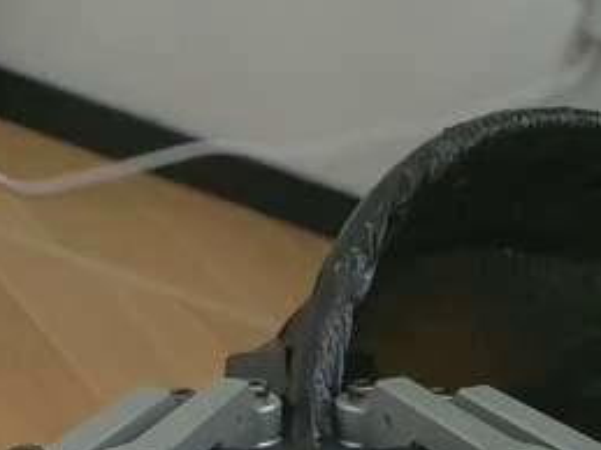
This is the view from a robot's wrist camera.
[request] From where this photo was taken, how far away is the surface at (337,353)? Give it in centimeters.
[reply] around 19.3 centimeters
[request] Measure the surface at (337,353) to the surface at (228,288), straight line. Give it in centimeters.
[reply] around 66.8 centimeters
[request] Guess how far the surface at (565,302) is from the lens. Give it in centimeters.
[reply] around 29.1 centimeters
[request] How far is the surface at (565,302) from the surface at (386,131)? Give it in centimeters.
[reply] around 71.7 centimeters
